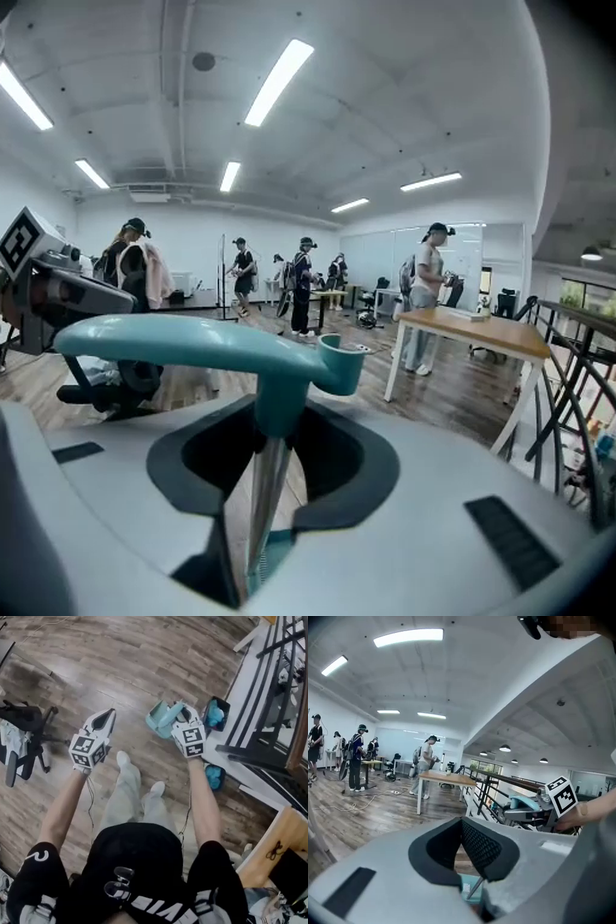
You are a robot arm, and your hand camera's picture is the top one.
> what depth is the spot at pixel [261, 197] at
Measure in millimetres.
4358 millimetres
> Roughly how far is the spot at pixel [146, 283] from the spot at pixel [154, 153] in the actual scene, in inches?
156.5 inches
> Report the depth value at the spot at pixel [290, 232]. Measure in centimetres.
533.6 centimetres
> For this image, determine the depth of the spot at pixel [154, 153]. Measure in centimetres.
214.0 centimetres
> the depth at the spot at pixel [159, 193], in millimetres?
2844 millimetres
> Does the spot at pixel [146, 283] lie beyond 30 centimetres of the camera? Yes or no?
yes
